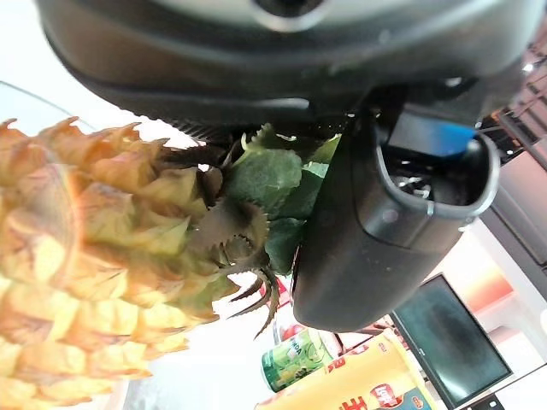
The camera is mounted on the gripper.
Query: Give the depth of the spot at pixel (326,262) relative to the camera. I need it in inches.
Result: 2.9 inches.
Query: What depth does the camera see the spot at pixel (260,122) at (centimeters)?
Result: Its depth is about 6.3 centimeters.
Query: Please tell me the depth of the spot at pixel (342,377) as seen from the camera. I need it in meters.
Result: Depth: 0.292 meters.
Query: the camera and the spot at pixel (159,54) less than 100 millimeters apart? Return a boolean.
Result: true
